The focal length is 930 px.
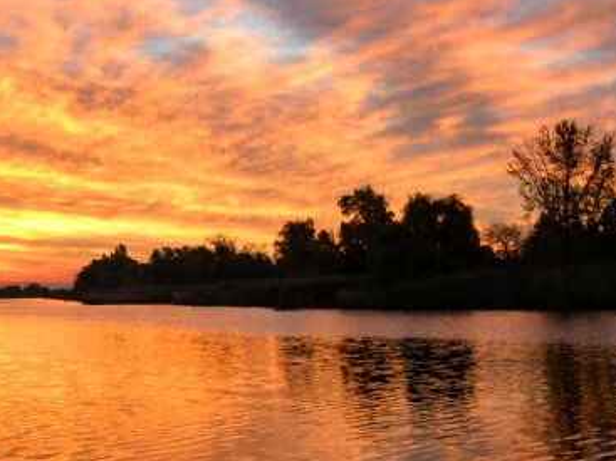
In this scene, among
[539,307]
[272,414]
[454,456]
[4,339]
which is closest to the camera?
[454,456]

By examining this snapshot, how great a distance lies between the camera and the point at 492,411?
1984 cm

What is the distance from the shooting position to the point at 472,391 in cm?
2357

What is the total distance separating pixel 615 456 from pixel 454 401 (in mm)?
7793

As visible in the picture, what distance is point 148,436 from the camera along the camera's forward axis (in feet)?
61.3

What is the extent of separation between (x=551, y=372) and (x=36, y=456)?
15.6 m

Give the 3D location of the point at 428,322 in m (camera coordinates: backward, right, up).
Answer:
(-63.60, 8.38, -6.40)

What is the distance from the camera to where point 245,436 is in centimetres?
1813

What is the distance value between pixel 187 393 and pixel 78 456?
9.59 meters

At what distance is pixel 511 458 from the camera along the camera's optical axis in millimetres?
14486

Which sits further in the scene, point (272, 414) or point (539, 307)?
point (539, 307)

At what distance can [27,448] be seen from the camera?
705 inches

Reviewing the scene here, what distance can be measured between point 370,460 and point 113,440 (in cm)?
565

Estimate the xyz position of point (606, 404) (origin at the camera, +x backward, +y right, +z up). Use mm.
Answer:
(-19973, 6644, -3935)

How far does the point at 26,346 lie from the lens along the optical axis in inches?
2112

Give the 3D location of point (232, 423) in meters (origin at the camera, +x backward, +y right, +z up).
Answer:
(-20.02, -1.46, -4.02)

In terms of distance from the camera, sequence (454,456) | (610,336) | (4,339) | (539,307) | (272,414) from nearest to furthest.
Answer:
(454,456) < (272,414) < (610,336) < (4,339) < (539,307)

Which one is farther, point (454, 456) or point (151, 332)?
point (151, 332)

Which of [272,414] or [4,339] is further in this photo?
[4,339]

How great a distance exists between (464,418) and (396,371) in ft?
36.0

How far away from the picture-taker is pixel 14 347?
52016 mm

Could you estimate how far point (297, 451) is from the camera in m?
16.2

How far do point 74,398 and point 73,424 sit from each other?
538cm
